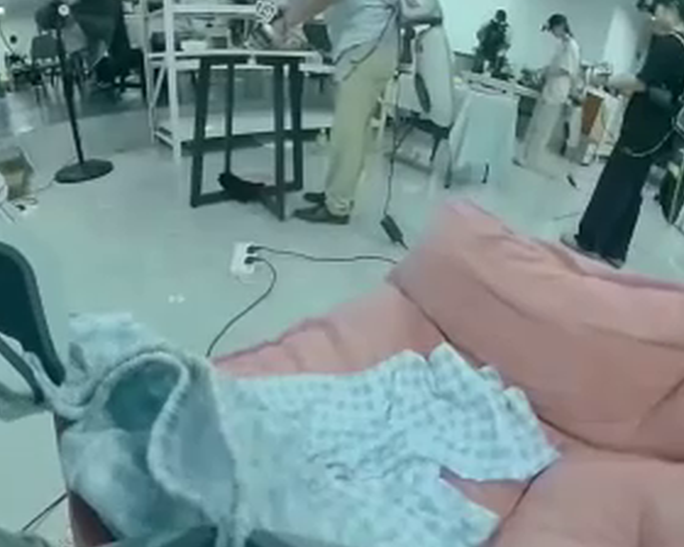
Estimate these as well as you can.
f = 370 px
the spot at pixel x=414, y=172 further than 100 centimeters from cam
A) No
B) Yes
B)
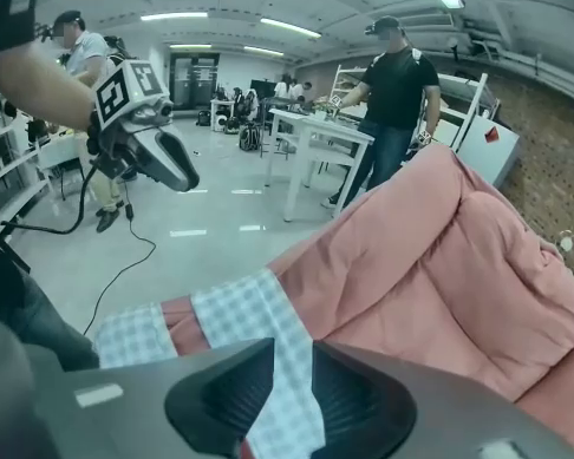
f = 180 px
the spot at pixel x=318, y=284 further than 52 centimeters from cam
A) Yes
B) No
B)
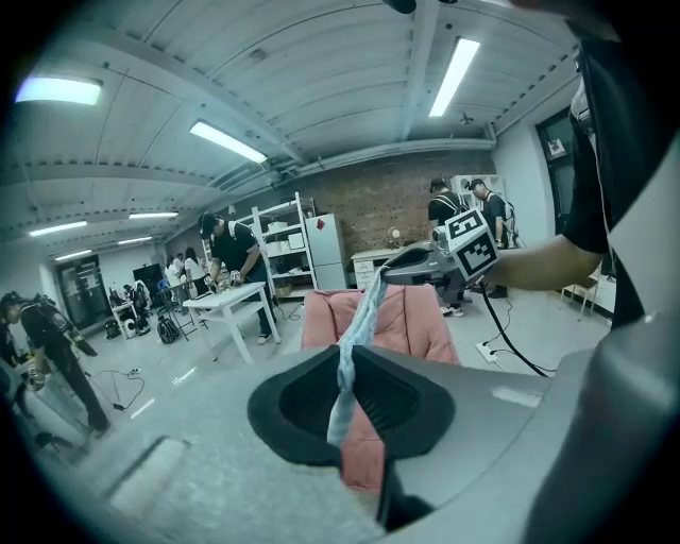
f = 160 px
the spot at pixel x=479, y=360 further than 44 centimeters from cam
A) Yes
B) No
A)
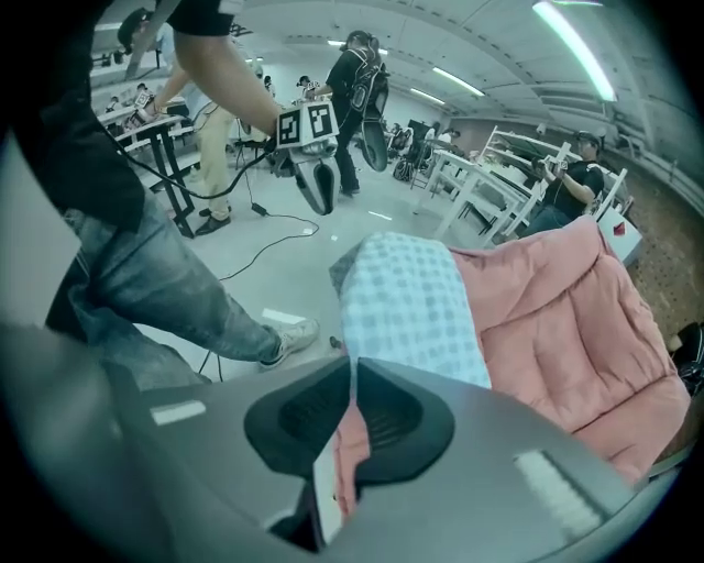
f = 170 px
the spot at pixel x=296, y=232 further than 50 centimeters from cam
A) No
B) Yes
B)
